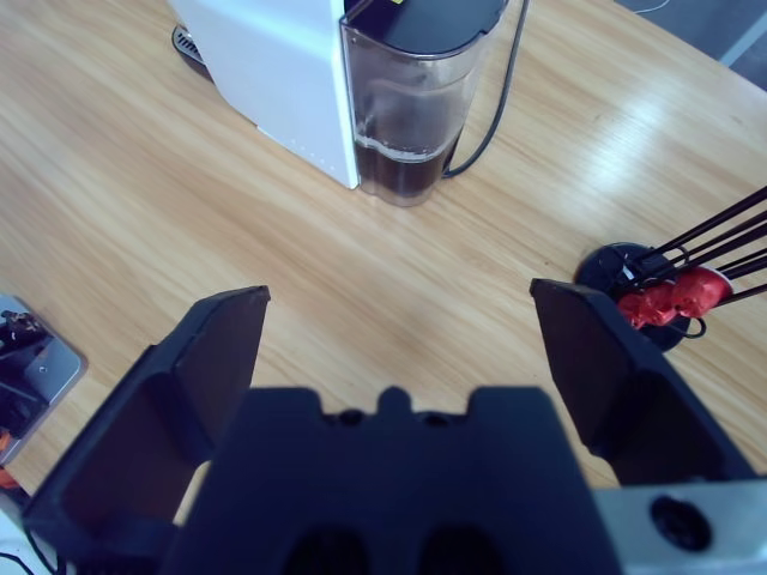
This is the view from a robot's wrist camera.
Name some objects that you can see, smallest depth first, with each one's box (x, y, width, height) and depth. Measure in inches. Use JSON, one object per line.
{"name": "white coffee machine", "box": [170, 0, 338, 206], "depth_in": 9.2}
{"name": "red coffee capsule", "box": [672, 267, 61, 50], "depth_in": 9.2}
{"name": "red coffee capsule", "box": [640, 280, 37, 46], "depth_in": 10.5}
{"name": "red coffee capsule", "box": [617, 292, 29, 37], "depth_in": 11.6}

